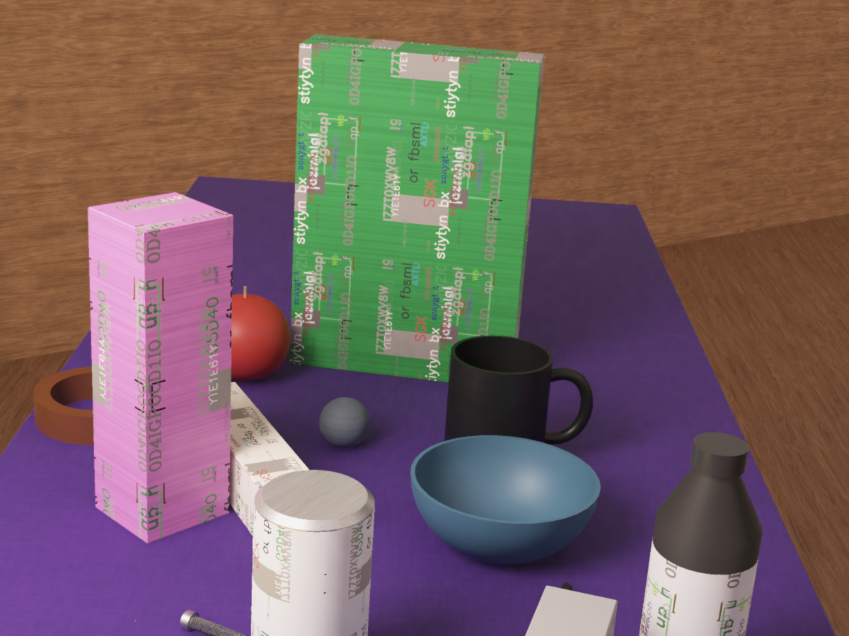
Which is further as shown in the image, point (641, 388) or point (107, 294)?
point (641, 388)

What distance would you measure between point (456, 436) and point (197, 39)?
2513 millimetres

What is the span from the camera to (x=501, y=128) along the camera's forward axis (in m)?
1.122

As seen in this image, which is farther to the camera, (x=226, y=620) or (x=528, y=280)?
(x=528, y=280)

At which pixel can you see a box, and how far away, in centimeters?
[409,201], 115.5 centimeters

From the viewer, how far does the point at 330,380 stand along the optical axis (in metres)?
1.196

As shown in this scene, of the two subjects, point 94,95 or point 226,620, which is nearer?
point 226,620

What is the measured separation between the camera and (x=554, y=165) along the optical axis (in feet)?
13.700

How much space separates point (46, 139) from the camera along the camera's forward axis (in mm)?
3202

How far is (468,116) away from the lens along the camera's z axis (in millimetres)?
1123

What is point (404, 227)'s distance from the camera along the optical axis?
45.82 inches

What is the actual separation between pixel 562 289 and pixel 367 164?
0.388 meters

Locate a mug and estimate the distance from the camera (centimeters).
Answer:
(508, 393), 100.0 centimeters

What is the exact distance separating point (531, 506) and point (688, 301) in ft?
10.421

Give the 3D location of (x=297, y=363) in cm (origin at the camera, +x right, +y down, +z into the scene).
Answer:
(-11.5, 4.1, 122.3)

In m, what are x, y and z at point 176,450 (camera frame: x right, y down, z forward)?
(-0.166, 0.089, 0.909)

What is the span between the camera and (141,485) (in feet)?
2.967

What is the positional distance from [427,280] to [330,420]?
0.184m

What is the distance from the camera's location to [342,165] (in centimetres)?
115.4
